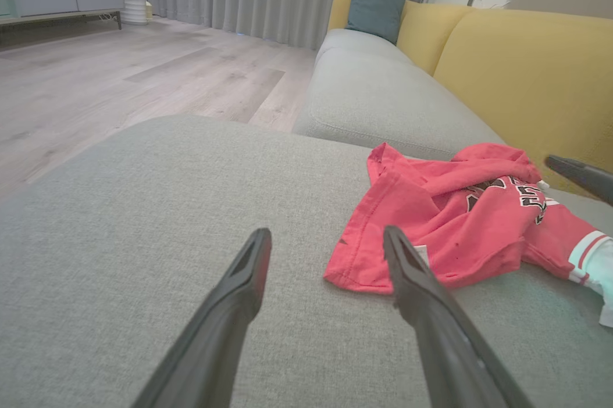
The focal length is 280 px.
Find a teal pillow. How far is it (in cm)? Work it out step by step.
Pixel: (375, 13)
Opposite edges: (350, 5), (400, 17)
Size in the image = √((400 - 350)² + (17 - 5)²) = 51 px
True size ≈ 43.2 cm
Depth = focal length × true size / size in the image = 280 × 43.2 / 51 = 237.2 cm
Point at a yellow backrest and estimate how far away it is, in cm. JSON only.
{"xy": [563, 76], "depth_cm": 65.5}
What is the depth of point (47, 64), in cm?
142.9
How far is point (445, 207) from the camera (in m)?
0.30
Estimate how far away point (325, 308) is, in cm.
20.4
